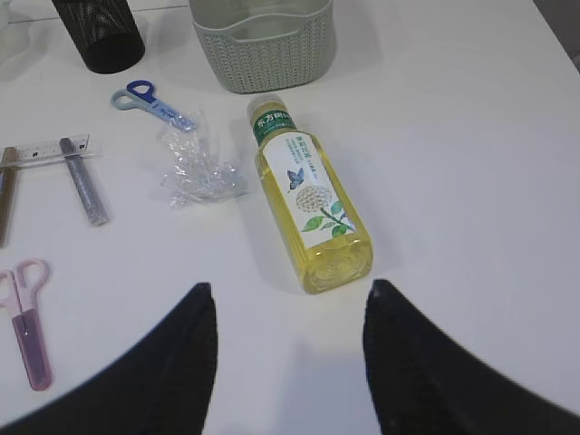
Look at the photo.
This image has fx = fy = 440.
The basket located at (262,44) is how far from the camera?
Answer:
It's roughly 17.9 inches from the lens.
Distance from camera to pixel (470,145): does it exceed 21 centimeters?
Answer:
Yes.
